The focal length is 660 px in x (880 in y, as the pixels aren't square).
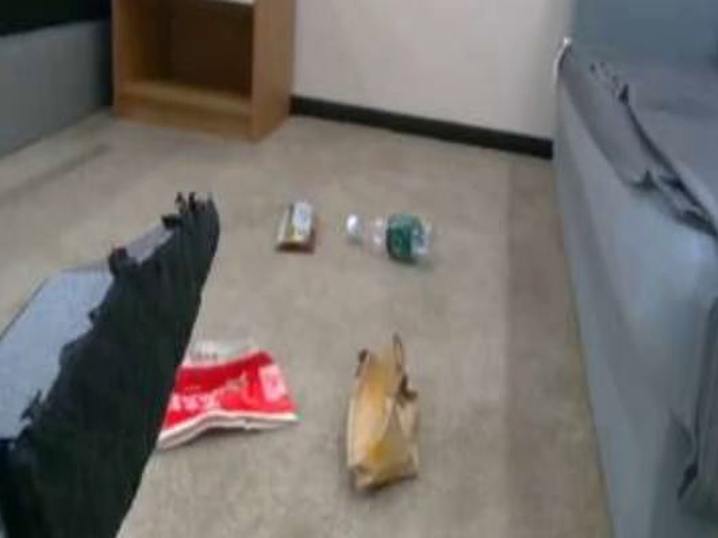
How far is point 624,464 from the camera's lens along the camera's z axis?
698 mm

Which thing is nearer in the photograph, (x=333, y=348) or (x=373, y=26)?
(x=333, y=348)

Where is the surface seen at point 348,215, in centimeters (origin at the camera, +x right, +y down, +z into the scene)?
(-1.9, -8.9, 144.1)

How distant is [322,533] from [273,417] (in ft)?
0.52

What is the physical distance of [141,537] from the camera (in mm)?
685

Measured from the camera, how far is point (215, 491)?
0.74m

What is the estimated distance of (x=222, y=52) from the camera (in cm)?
202.3

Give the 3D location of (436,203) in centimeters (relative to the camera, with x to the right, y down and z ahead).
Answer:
(18.8, -11.9, 156.3)

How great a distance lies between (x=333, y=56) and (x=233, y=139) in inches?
16.79

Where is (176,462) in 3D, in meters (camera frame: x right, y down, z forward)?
(-0.202, 0.163, 0.776)

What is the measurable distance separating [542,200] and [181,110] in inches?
38.90

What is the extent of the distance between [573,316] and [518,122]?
0.92 metres

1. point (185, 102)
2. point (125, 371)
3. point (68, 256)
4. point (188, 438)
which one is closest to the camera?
point (125, 371)

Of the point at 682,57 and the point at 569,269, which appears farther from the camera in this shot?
the point at 682,57

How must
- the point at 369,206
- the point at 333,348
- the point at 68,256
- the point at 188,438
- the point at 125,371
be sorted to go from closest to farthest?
the point at 125,371 < the point at 188,438 < the point at 333,348 < the point at 68,256 < the point at 369,206

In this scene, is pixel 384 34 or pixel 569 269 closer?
pixel 569 269

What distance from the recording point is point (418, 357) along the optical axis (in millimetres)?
998

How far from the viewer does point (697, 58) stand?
1638 millimetres

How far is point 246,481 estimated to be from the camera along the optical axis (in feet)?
2.49

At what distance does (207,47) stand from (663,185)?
168.0 cm

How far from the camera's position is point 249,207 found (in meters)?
1.43

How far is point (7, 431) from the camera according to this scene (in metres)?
0.07

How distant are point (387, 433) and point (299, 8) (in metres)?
1.51
